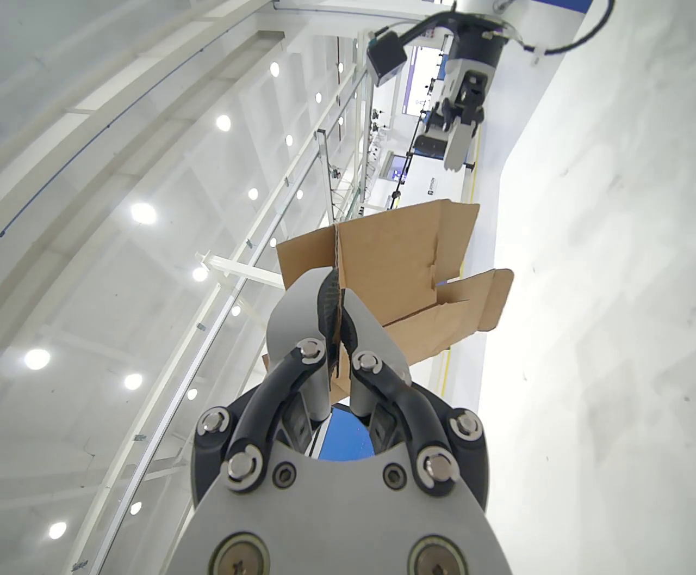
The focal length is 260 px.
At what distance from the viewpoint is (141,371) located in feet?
11.799

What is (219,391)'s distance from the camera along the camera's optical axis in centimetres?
477.1

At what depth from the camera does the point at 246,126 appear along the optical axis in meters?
4.345

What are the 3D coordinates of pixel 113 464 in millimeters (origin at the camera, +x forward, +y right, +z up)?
(3329, -3116, -2344)

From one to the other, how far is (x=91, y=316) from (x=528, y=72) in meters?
5.705

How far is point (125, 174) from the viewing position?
323.9 cm

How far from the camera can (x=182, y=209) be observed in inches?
146.12

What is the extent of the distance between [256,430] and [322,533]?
0.027 m

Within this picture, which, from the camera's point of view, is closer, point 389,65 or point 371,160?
point 389,65

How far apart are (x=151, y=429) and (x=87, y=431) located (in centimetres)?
77.4

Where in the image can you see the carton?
(397, 262)

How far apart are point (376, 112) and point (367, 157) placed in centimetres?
106.8

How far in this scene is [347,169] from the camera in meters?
6.563

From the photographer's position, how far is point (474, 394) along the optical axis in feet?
6.301

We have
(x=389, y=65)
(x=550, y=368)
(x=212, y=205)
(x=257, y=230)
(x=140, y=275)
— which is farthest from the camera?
(x=257, y=230)

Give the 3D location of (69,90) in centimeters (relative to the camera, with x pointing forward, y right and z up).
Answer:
(289.4, -341.2, 258.5)

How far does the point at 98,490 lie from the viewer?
3219 mm

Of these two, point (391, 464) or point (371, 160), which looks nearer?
point (391, 464)
